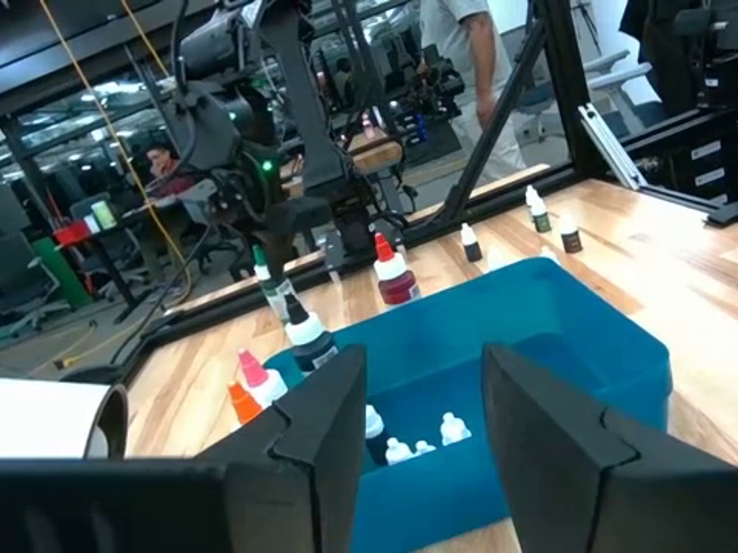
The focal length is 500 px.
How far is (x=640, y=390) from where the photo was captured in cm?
24.9

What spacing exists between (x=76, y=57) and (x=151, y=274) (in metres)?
1.544

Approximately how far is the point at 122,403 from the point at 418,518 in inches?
10.66

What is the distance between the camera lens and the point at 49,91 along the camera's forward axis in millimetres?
3487

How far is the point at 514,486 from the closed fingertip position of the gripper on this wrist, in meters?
0.031

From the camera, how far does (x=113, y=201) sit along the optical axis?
366.7 centimetres

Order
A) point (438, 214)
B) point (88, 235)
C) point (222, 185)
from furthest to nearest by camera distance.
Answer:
point (88, 235)
point (438, 214)
point (222, 185)

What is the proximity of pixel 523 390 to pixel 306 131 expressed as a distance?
0.633 m

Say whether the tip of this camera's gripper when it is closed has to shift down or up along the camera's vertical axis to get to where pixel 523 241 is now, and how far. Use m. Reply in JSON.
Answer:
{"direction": "up", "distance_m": 0.064}

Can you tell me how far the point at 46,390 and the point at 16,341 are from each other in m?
4.087

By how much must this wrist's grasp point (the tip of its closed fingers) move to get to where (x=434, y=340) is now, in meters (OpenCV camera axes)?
(0.044, 0.035, 0.320)

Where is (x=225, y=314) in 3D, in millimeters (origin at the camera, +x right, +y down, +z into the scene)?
(-226, 59, 789)

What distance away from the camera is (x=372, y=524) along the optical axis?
0.267 m

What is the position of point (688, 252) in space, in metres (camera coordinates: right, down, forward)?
(0.298, -0.022, 0.454)

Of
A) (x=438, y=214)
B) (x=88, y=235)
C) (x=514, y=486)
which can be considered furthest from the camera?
(x=88, y=235)

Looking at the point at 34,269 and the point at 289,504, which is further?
the point at 34,269

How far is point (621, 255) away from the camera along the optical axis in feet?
1.626

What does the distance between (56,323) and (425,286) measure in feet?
13.103

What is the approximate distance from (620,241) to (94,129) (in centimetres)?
391.1

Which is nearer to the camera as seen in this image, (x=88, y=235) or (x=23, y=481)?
(x=23, y=481)

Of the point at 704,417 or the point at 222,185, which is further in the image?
the point at 222,185

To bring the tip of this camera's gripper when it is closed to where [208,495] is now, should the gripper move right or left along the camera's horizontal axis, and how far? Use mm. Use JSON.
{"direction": "left", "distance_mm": 24}

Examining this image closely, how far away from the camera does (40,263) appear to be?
3601mm

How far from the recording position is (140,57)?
11.439 feet

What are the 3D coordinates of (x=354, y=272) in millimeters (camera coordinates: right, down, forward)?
(-22, -6, 752)

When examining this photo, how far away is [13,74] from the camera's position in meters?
3.426

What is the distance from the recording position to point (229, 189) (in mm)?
490
